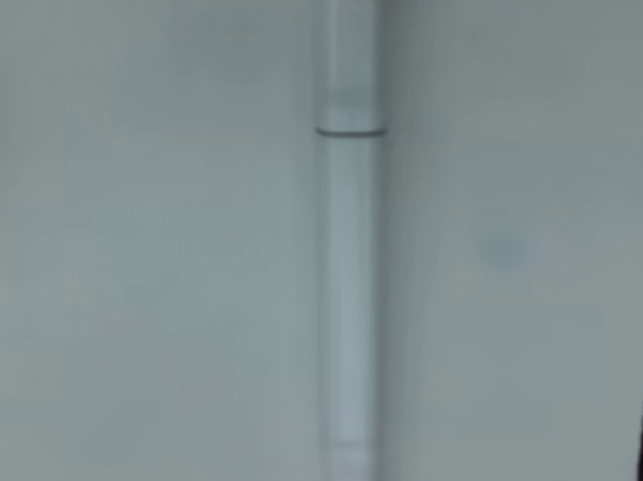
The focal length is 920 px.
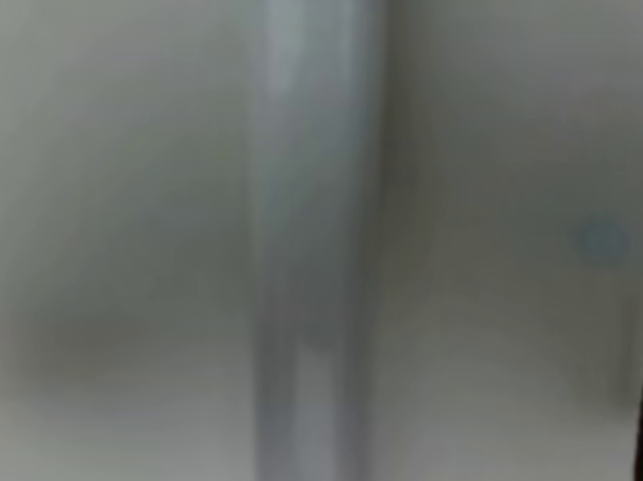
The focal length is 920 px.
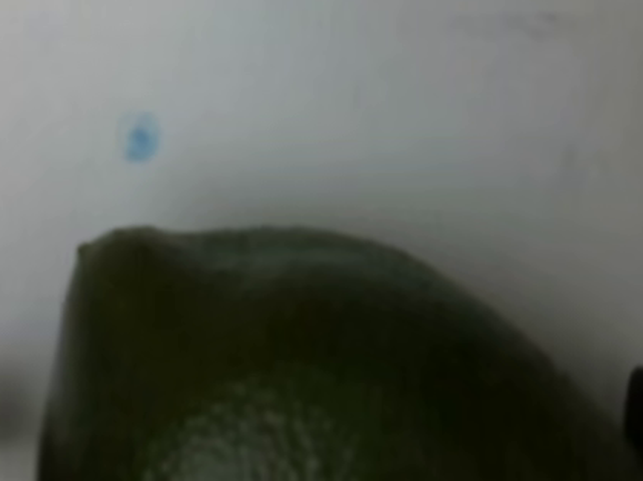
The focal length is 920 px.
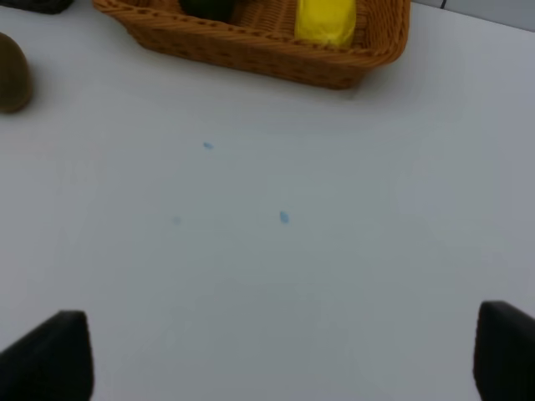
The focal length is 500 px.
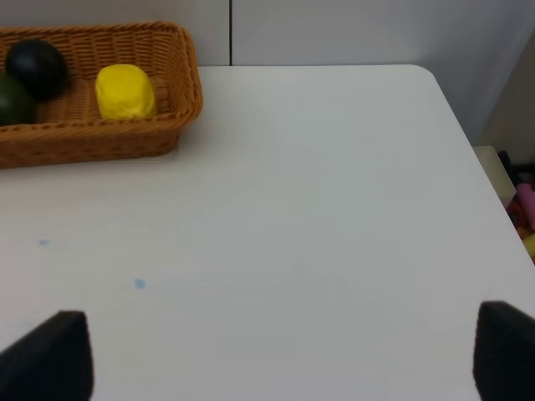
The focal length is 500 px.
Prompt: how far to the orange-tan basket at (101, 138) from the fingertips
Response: approx. 0.423 m

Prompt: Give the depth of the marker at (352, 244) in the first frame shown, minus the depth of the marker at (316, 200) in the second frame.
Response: 0.101 m

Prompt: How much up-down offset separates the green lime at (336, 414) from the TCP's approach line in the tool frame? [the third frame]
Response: 0.023 m up

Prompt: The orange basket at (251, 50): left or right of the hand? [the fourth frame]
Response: left

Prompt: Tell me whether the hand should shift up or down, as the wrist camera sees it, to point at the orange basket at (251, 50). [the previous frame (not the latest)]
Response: up

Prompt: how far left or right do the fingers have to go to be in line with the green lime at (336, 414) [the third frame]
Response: 0.002 m right

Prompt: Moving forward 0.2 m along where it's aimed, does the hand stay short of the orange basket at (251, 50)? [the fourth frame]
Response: yes

